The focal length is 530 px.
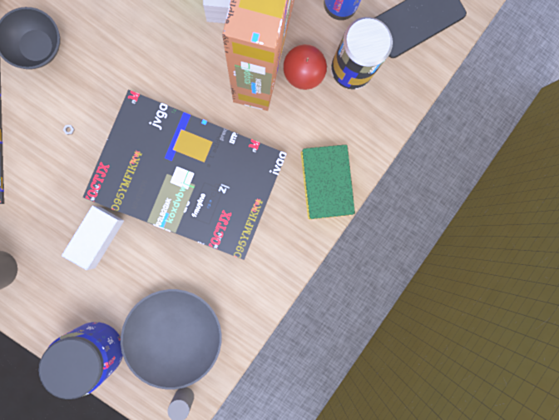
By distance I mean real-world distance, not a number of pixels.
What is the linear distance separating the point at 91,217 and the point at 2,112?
0.211m

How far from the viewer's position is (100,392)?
2.533 ft

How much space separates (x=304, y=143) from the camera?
80.2 cm

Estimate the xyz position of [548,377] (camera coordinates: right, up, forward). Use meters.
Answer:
(0.365, -0.227, 0.700)

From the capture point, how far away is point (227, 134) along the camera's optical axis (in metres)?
0.770

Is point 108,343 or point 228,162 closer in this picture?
point 108,343

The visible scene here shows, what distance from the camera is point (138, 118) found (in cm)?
76.4

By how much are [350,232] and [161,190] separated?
0.815 meters

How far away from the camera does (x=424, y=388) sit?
0.998 meters

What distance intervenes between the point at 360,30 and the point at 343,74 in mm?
79

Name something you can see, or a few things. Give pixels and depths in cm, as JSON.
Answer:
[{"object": "jar", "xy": [81, 360], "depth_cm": 66.8}, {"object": "sponge", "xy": [328, 182], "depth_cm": 77.1}, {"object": "cylinder", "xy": [180, 404], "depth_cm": 71.7}, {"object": "book", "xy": [185, 175], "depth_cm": 76.4}]

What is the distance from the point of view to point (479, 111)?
4.975ft

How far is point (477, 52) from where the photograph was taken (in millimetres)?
1524

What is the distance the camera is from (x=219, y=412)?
1.444 metres

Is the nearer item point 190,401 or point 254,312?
point 190,401

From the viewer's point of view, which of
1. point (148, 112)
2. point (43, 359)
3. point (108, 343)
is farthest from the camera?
point (148, 112)

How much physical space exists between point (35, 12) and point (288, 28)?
363 millimetres

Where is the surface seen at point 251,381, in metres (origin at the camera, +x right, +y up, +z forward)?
(-0.076, -0.469, 1.452)
